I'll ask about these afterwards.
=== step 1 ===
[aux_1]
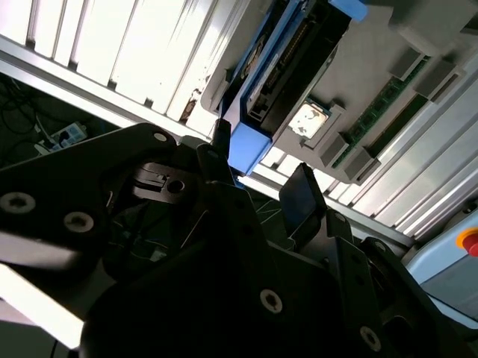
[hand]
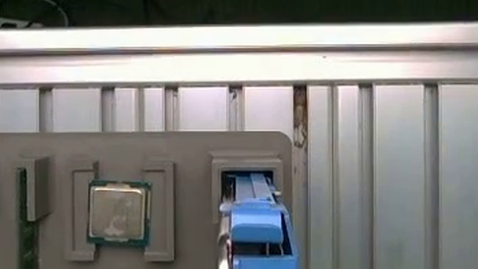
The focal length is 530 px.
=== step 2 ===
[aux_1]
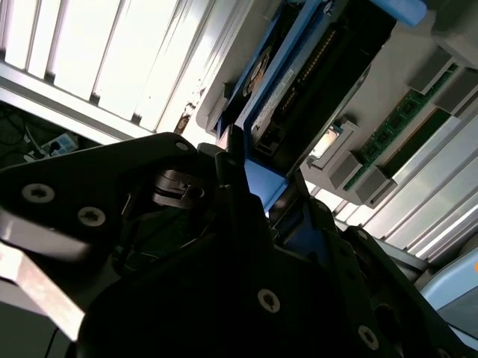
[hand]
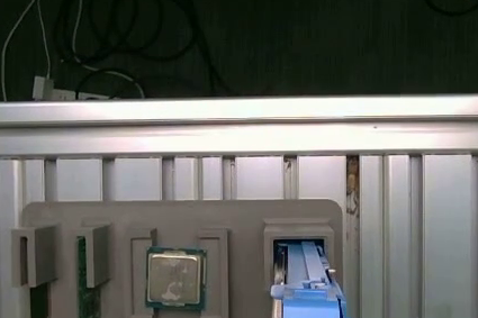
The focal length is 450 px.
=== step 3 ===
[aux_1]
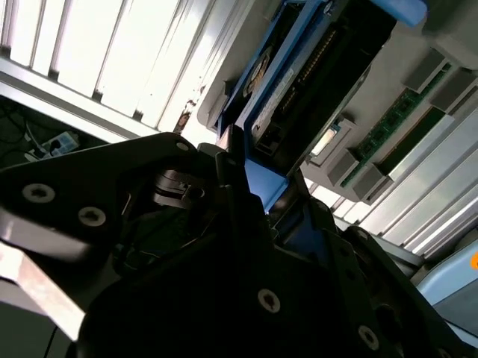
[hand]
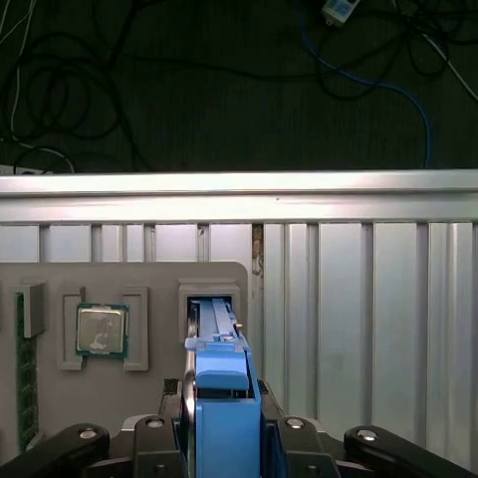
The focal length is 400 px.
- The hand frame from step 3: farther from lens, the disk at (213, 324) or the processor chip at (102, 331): the processor chip
